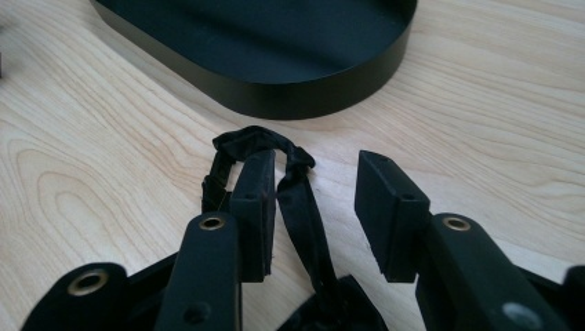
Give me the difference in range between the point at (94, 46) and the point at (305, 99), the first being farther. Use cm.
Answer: 8.1 centimetres
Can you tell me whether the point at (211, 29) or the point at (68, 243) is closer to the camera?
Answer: the point at (68, 243)
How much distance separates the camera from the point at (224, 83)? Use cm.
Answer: 16.2 centimetres
